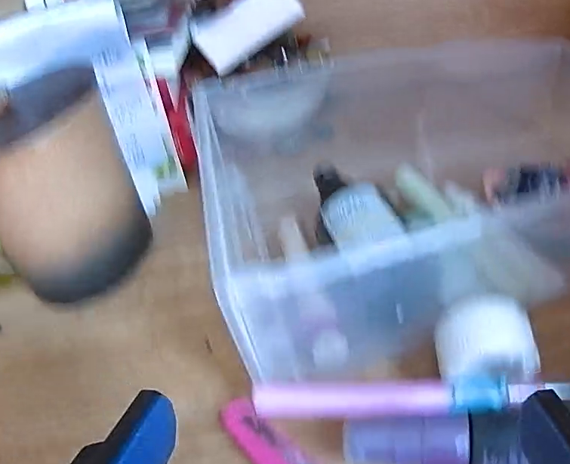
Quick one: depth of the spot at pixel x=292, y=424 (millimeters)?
177
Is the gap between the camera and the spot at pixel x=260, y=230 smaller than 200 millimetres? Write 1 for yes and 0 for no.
0
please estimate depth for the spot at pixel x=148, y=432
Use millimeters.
94
